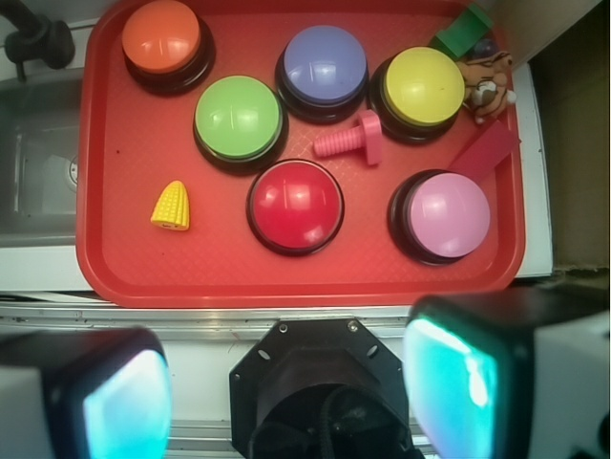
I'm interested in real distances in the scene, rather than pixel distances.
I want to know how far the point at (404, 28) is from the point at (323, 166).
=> 16.7 centimetres.
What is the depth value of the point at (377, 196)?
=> 29.3 centimetres.
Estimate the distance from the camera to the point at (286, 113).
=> 28.4 centimetres.
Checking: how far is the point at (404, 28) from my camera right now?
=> 30.3 centimetres.
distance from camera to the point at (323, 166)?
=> 29.3 centimetres.
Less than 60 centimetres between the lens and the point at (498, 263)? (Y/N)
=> Y.
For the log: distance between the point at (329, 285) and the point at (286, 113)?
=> 16.1 centimetres.
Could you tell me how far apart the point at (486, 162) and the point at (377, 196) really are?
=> 11.0 centimetres.
